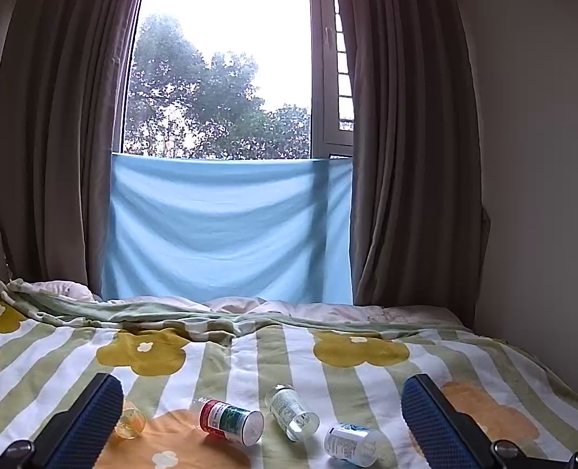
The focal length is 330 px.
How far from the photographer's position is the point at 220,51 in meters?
1.365

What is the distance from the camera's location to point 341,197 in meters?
1.429

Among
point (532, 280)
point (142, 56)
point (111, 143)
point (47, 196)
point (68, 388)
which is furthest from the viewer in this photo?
point (142, 56)

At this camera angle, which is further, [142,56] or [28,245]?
[142,56]

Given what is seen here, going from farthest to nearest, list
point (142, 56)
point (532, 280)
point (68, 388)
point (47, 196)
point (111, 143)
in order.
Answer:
point (142, 56), point (111, 143), point (47, 196), point (532, 280), point (68, 388)

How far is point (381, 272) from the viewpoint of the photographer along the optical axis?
1266 mm

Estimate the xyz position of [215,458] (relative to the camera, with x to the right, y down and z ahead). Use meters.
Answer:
(-0.110, 0.345, 0.423)

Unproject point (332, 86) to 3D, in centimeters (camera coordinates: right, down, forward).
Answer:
(20.3, -67.8, 140.7)

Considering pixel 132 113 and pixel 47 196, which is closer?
pixel 47 196

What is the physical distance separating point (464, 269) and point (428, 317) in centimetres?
31.0

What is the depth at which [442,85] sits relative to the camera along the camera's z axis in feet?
4.025

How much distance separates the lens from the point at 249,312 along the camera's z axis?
1.070 m

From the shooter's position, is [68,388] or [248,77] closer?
[68,388]

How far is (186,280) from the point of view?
1365mm

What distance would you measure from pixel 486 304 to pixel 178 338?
1.175 metres

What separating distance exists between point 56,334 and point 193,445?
58.6cm

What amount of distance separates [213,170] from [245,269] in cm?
44.6

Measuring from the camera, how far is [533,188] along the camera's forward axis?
93.4 cm

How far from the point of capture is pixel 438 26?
1194 millimetres

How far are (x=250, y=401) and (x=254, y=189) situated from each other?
3.119 ft

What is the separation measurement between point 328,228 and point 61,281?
1090 mm

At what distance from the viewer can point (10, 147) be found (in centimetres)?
103.7

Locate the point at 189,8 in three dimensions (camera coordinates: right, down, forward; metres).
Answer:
(-0.450, -1.144, 1.326)
